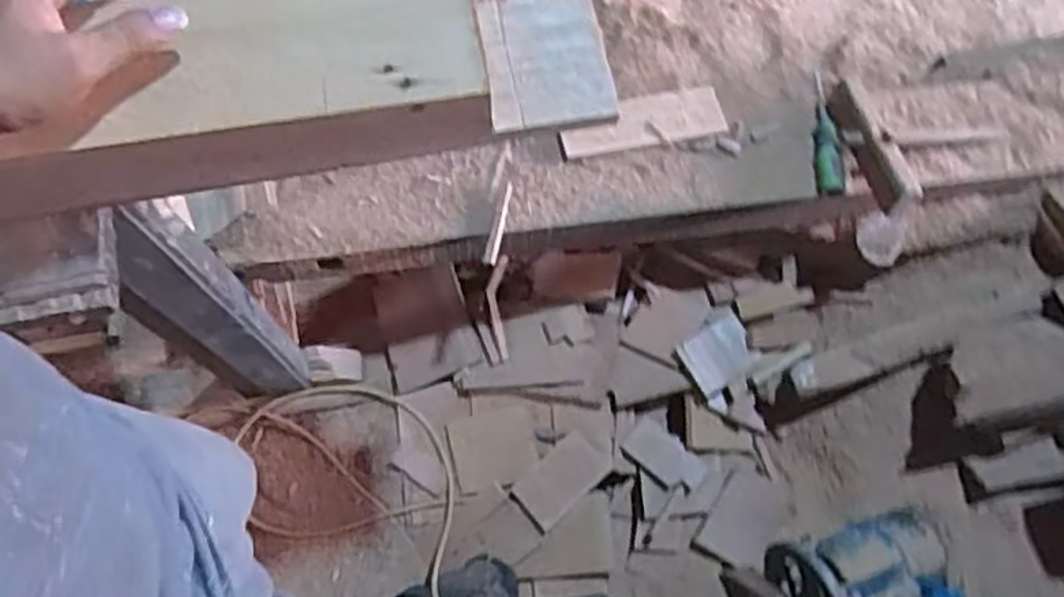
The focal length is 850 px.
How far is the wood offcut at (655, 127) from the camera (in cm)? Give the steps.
Opposite edges: (560, 136), (722, 110)
Real span across the view ~ 21.4 cm
Span in pixels = sqrt((722 - 560)**2 + (136 - 110)**2) = 164 px
Distance from the camera = focal length * real span / span in pixels = 850 * 21.4 / 164 = 110.9 cm
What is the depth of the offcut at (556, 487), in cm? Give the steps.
Opposite edges: (533, 522), (608, 451)
Real span across the view ~ 15.1 cm
Span in pixels = sqrt((608 - 533)**2 + (522 - 451)**2) = 103 px
Distance from the camera = focal length * real span / span in pixels = 850 * 15.1 / 103 = 124.6 cm
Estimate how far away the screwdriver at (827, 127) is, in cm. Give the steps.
Opposite edges: (817, 70), (831, 195)
Real span across the view ~ 16.0 cm
Span in pixels = sqrt((831 - 817)**2 + (195 - 70)**2) = 126 px
Distance from the camera = focal length * real span / span in pixels = 850 * 16.0 / 126 = 107.9 cm
